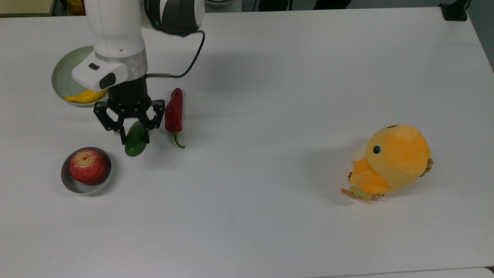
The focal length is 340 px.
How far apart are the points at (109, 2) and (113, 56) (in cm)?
9.0
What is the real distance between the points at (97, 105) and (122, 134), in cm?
8.3
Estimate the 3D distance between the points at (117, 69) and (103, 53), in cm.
3.3
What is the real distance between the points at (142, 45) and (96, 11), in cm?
9.5
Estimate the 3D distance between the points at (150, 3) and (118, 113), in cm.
22.7
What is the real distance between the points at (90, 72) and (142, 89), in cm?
10.3
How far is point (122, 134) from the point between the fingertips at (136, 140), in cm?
3.8
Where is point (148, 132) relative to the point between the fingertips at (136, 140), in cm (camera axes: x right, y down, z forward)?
3.2, -1.7, -1.7
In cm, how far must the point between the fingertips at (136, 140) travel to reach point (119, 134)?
4.1
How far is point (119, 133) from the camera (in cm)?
74.0
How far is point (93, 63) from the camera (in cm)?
59.1
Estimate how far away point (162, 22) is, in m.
0.615
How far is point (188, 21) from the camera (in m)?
0.611
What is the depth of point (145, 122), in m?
0.725
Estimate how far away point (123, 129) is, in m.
0.743
